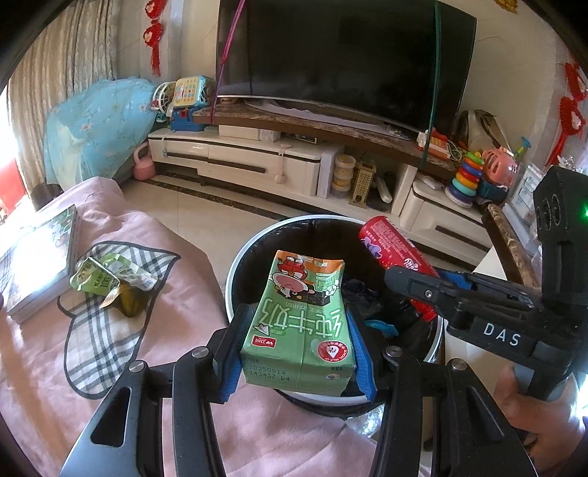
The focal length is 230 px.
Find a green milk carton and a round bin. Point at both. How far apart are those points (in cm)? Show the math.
Green milk carton: at (297, 346), depth ≈ 8.7 cm
Round bin: at (313, 236), depth ≈ 26.7 cm
Gap across the image ≈ 6.0 cm
Depth gap = 26.7 - 8.7 = 18.0 cm
Distance = √(gap across the image² + depth gap²) = √(6.0² + 18.0²) = 19.0 cm
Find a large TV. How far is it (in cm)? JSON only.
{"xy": [346, 72], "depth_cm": 76.0}
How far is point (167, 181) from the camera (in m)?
1.256
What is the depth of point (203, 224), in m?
0.999
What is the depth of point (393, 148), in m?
0.748
